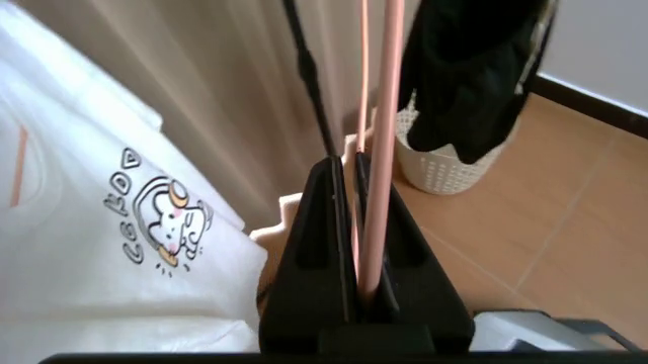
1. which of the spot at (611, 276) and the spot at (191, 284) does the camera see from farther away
spot at (611, 276)
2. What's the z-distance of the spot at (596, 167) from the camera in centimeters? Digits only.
123.0
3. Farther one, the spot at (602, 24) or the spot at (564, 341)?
spot at (602, 24)
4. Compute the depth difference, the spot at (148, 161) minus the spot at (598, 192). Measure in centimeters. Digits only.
-66.4
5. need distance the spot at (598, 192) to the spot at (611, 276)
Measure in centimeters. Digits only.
31.0
